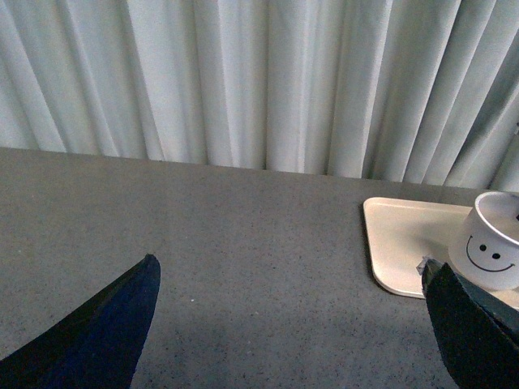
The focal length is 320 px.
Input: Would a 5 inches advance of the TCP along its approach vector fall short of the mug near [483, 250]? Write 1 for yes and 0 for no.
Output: 1
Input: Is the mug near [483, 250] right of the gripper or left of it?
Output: From what I can see, right.
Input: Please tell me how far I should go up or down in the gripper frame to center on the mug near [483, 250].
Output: The gripper should go 6.5 inches down.
